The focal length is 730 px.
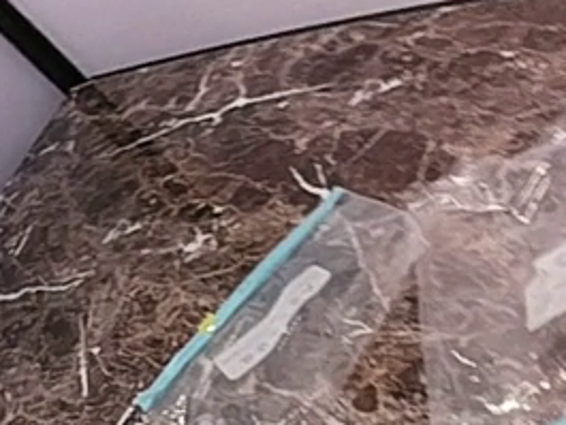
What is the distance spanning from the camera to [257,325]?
0.451 metres

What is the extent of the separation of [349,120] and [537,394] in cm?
27.9

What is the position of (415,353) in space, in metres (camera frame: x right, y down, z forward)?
(0.073, 0.075, 0.391)

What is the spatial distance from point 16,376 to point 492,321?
40.7 cm

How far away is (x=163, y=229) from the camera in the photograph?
0.598m

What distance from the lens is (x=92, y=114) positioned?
32.84 inches

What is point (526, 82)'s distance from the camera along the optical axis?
474 millimetres

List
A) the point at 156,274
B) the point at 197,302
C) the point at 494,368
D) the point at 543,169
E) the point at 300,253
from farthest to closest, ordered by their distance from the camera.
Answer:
the point at 156,274 > the point at 197,302 > the point at 300,253 > the point at 543,169 > the point at 494,368

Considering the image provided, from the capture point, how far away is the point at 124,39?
863 millimetres

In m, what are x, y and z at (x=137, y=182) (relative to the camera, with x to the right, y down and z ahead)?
(-0.135, -0.028, 0.673)

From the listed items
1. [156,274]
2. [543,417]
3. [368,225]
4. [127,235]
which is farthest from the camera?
[127,235]

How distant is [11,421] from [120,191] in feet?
0.797

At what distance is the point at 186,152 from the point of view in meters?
0.654

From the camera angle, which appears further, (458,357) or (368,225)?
(368,225)

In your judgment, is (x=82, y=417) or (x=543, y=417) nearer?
(x=543, y=417)

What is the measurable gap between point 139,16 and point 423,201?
503 millimetres

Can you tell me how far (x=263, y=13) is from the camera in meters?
0.723

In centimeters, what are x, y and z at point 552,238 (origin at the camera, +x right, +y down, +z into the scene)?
(14.5, 1.2, 37.7)

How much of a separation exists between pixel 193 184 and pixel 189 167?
28 mm

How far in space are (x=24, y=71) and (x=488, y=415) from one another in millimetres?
796

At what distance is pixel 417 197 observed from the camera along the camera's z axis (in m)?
0.467

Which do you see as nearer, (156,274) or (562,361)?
(562,361)

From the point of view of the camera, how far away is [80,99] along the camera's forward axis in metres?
0.886
